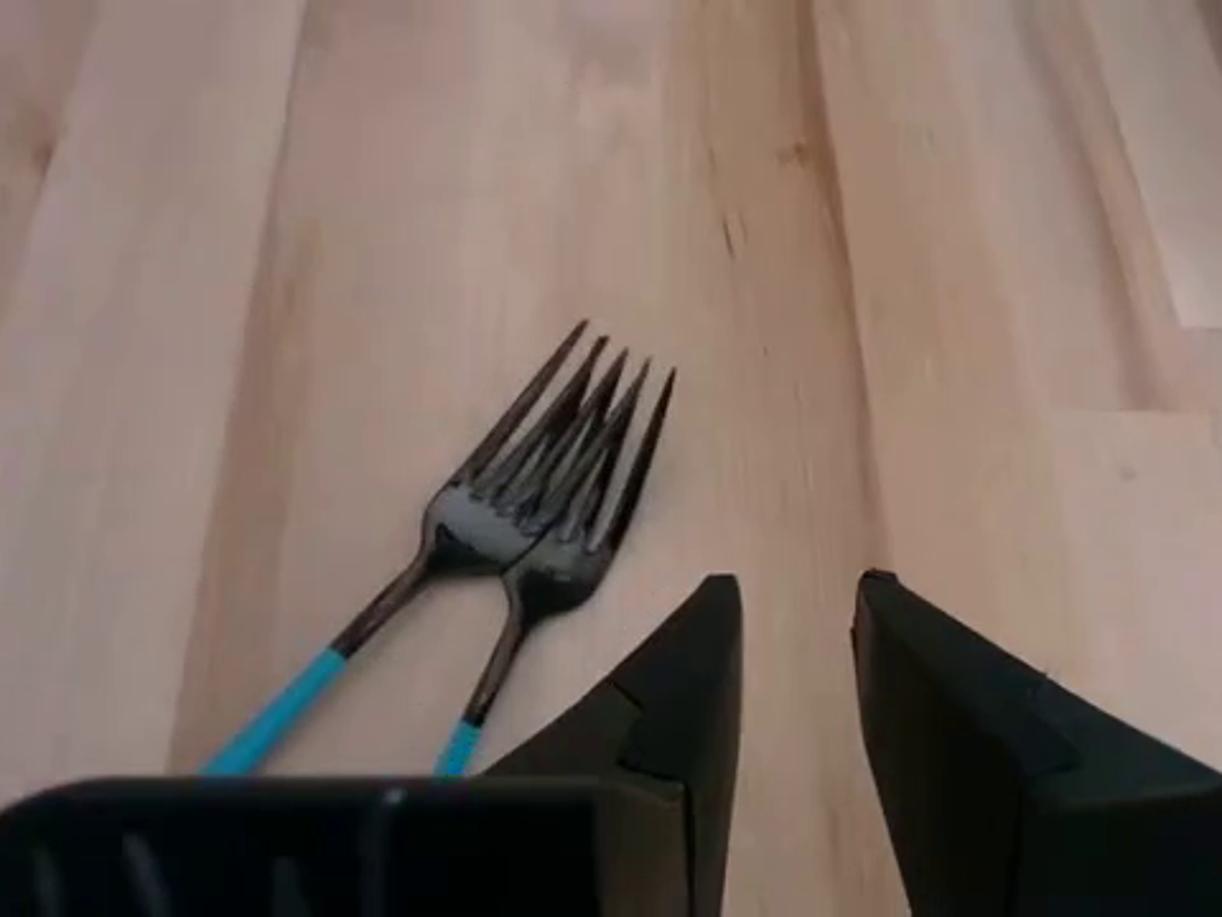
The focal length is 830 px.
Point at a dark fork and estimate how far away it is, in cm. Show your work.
Position in the image: (556, 576)
Opposite edges: (525, 554), (591, 592)
Span in pixels = √((591 - 525)² + (592 - 554)²) = 76 px
Physical span ≈ 1.5 cm
Depth = focal length · physical span / span in pixels = 830 · 1.5 / 76 = 16.4 cm
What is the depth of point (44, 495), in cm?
15.6
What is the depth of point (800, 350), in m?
0.198
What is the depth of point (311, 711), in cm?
15.0
